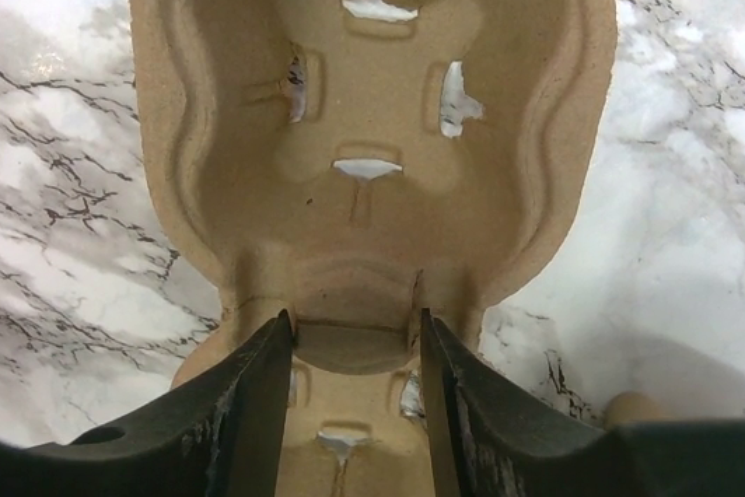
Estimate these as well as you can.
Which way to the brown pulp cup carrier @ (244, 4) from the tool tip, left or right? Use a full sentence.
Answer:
In the photo, the brown pulp cup carrier @ (244, 4) is found to the left of the gripper.
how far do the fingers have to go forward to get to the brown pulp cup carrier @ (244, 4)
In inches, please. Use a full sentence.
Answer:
The remaining forward travel before the fingers are even with the brown pulp cup carrier @ (244, 4) is 1.9 inches.
